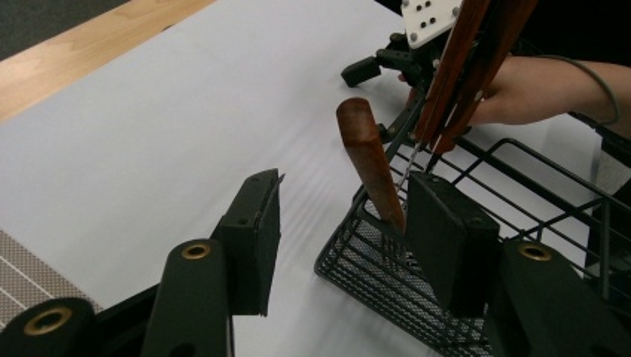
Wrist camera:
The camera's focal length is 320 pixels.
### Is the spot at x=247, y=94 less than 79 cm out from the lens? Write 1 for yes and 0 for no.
1

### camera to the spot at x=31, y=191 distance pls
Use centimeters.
24.3 cm

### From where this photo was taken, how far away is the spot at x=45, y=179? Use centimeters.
24.9 cm

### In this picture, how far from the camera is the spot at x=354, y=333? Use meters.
0.247 m

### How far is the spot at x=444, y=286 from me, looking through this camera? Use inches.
3.2 in

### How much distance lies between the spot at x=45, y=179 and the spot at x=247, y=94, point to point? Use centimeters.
18.6 cm

